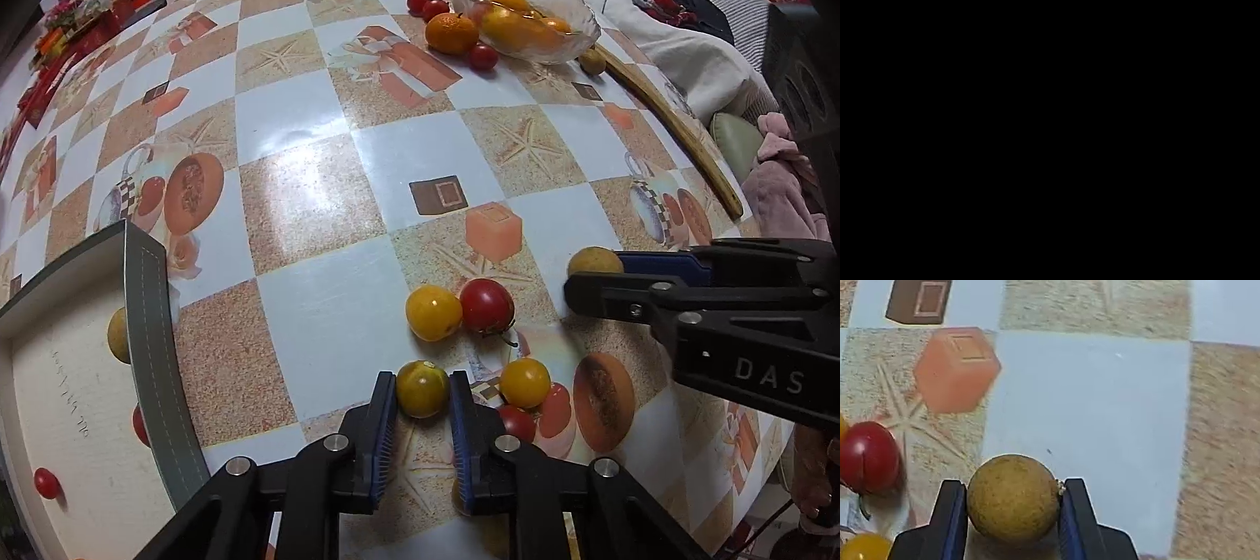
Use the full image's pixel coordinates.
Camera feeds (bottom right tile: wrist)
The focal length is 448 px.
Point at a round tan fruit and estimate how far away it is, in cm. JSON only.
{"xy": [1012, 498], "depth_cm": 10.4}
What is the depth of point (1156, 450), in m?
0.13
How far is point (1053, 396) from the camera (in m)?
0.14
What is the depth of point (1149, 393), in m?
0.13
